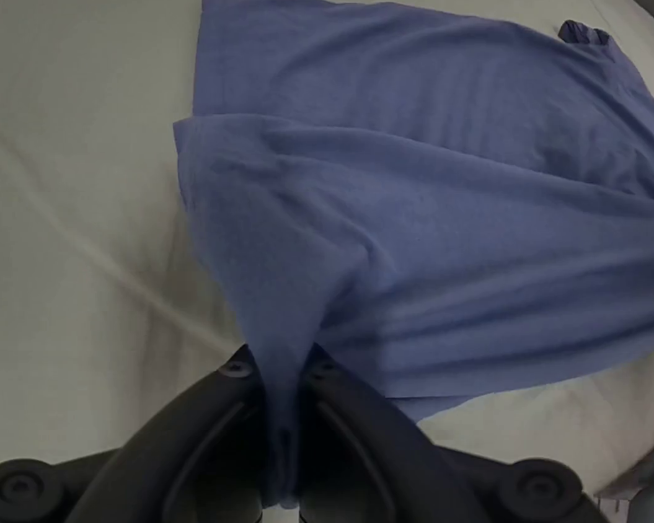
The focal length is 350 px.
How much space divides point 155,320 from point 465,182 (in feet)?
0.60

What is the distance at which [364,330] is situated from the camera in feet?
0.51

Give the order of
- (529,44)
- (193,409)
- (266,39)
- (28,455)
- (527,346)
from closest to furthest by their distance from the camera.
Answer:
(193,409)
(28,455)
(527,346)
(266,39)
(529,44)

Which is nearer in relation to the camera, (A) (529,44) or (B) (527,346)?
(B) (527,346)

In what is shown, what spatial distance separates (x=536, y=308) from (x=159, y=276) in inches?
7.99

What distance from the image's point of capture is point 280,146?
0.18m

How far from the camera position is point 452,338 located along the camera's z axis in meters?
0.17

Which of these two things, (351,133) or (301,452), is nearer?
(301,452)

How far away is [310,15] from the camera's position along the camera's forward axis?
237 mm

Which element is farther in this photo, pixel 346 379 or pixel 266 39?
pixel 266 39

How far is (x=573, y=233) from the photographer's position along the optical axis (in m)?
0.20

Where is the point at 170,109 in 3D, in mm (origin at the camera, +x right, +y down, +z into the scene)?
(-98, -93, 191)

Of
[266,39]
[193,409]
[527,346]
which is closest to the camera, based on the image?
[193,409]

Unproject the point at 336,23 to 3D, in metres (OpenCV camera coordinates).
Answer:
(0.013, -0.187, 0.237)

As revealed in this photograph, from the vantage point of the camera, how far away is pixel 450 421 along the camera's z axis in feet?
0.55

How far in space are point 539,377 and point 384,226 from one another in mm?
129

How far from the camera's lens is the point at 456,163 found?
0.19m

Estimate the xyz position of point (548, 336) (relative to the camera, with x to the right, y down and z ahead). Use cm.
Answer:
(12.7, 4.7, 17.8)

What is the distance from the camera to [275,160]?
0.17 m

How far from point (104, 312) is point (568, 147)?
1.093 ft

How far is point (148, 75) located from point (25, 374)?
0.20 m

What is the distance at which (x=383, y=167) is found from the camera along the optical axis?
0.18 meters

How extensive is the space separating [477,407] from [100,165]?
24.9 centimetres
